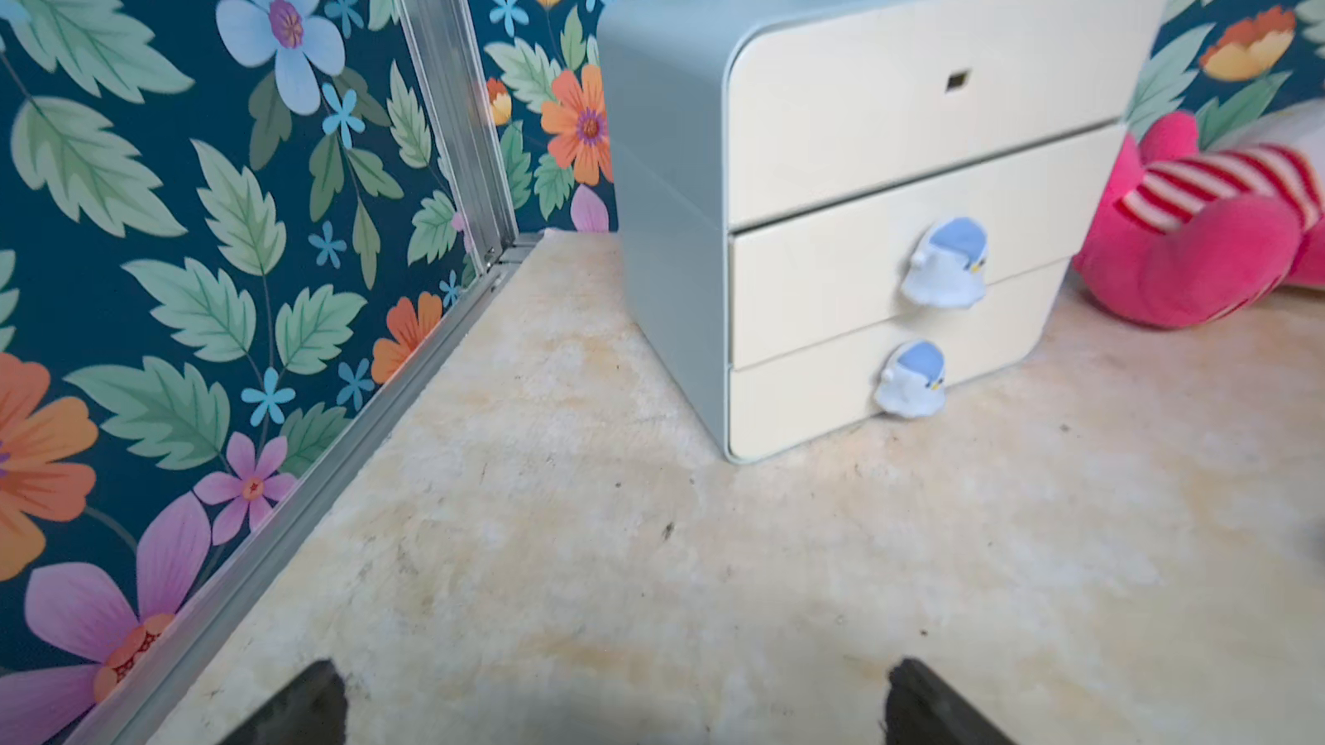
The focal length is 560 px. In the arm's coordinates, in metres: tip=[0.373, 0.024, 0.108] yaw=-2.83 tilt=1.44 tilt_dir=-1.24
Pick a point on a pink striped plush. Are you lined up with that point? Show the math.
Pink striped plush: at (1250, 233)
Spot straight below the gripper: below the picture
Offset right in the picture ≈ 0.262 m
Offset up in the picture ≈ 0.178 m
Picture right, in the arm's axes = (cos(yaw), sin(yaw)) = (cos(-2.83), sin(-2.83)) = (-0.952, -0.307)
Picture up, in the arm's axes = (-sin(yaw), cos(yaw)) = (0.307, -0.952)
Move = offset right × picture right + offset up × picture up = 0.262 × (-0.952, -0.307) + 0.178 × (0.307, -0.952) = (-0.195, -0.250) m
New position = tip + move = (0.373, 0.024) + (-0.195, -0.250) = (0.178, -0.226) m
Length of the move = √((-0.195)² + (-0.250)²) = 0.317 m
Lined up (within 0.02 m)? 0.317 ≥ 0.02, so no
